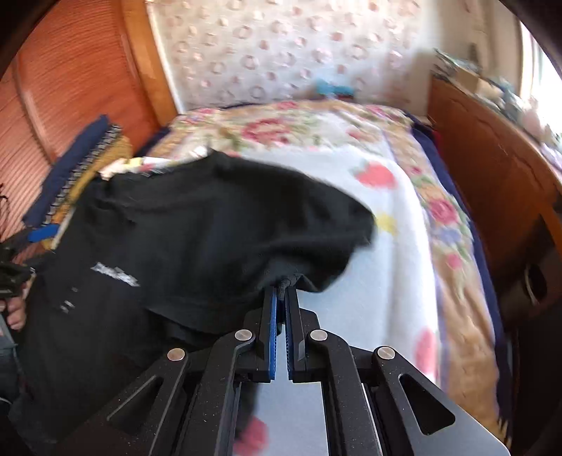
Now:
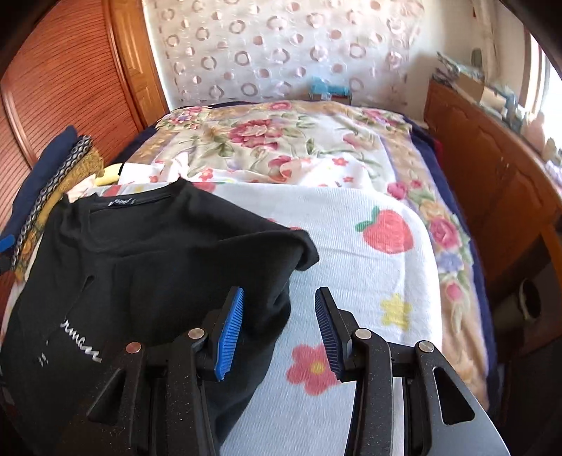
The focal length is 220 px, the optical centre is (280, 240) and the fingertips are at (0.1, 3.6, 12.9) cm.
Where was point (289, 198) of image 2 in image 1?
[299, 159]
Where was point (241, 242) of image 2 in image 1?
[271, 192]
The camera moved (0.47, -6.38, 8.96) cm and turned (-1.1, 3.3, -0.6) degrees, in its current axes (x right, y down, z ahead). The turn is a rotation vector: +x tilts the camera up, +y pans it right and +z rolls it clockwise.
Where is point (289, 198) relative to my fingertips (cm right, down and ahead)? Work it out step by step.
Match in image 1: (299, 159)
Lens distortion: too large to triangulate
Depth by eye ≈ 21.7 cm
Right of the camera = (x − centre x) × depth ÷ focal length = (289 − 280) × 21.7 ÷ 220 = 0.9 cm
Down from the camera = (y − centre y) × depth ÷ focal length = (198 − 240) × 21.7 ÷ 220 = -4.1 cm
From the fingertips = (right, down, depth) − fingertips = (0.9, -4.1, 21.7) − (0.1, 3.6, 12.9) = (0.8, -7.7, 8.8) cm
Between the fingers? no
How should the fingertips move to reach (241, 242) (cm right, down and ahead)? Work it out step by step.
Match in image 1: (271, 192)
Lens distortion: small
Without the rotation = (271, 192) rotated by (1.1, -3.3, 0.6) degrees = (259, 187)
Parallax in y = 187 − 242 = -55 px
Pixels from centre = 187 − 240 = -53 px
Depth = (focal length × move down − pixels from centre × move ahead) ÷ parallax = (220 × (-6.38) − (-53) × 8.96) ÷ (-55) = (-1403.6 − (-474.88)) ÷ (-55) = -928.72 ÷ (-55) = 16.9 cm
Right of the camera = (x − centre x) × depth ÷ focal length = (241 − 280) × 16.9 ÷ 220 = -3.0 cm
Down from the camera = (y − centre y) × depth ÷ focal length = (242 − 240) × 16.9 ÷ 220 = 0.2 cm
From the fingertips = (right, down, depth) − fingertips = (-3.0, 0.2, 16.9) − (0.1, 3.6, 12.9) = (-3.1, -3.4, 4.0) cm
Between the fingers? no
